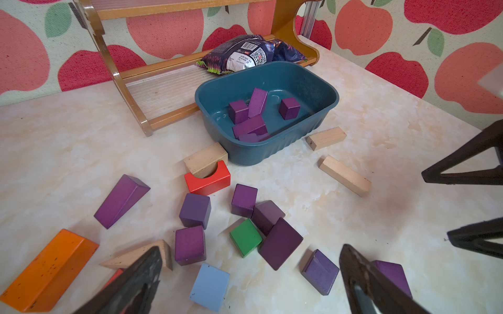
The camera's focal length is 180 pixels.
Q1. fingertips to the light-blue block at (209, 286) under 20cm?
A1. Yes.

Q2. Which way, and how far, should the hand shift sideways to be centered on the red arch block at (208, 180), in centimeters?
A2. Left 5.4cm.

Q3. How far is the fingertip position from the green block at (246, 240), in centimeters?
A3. 12.3cm.

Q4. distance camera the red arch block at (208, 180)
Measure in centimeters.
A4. 23.8cm.

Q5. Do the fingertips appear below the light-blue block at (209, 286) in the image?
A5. No.

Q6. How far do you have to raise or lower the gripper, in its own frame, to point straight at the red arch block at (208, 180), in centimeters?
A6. Down 5.0cm.

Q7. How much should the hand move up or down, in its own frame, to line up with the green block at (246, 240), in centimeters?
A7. Down 9.3cm.

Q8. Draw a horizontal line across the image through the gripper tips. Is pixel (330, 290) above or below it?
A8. Below.

